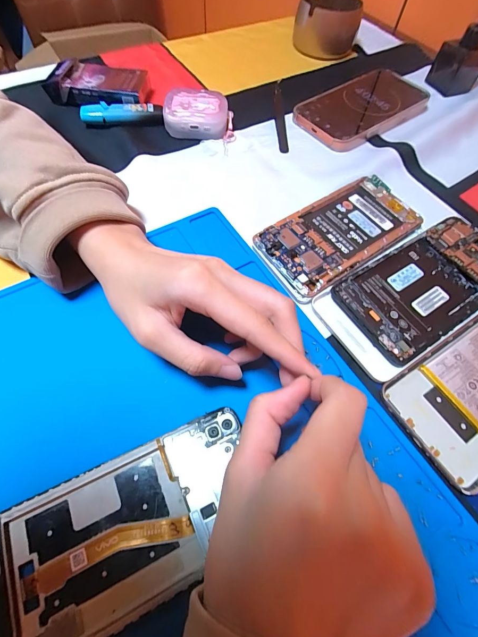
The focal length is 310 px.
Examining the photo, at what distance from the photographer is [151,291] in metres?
0.167

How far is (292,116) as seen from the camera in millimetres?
363

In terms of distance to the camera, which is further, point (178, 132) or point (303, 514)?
point (178, 132)

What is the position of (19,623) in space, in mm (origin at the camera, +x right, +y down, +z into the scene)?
(-98, 137, 140)

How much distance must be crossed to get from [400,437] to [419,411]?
25 millimetres

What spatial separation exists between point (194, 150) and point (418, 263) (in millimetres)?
243

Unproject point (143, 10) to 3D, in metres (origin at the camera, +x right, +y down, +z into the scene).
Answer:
(-0.301, -0.975, 0.975)

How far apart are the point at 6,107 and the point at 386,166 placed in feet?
1.098

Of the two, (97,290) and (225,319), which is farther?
(97,290)

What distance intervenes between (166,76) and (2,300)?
1.124 ft

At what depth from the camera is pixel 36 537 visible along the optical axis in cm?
15.6

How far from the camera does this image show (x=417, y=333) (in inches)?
8.61

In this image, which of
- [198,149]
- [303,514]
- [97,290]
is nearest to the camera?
[303,514]

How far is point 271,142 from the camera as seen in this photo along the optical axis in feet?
1.092

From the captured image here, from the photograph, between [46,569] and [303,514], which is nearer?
[303,514]

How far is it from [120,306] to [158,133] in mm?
246

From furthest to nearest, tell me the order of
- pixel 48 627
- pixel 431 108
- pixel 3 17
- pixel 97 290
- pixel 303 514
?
1. pixel 3 17
2. pixel 431 108
3. pixel 97 290
4. pixel 48 627
5. pixel 303 514

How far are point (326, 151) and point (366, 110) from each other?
0.095 metres

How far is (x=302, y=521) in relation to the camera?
9.3cm

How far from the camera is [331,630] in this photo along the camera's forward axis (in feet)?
0.311

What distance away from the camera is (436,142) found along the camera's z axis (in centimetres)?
33.7

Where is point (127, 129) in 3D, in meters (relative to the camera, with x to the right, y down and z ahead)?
(-0.118, -0.202, 0.329)

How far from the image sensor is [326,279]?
0.235 m
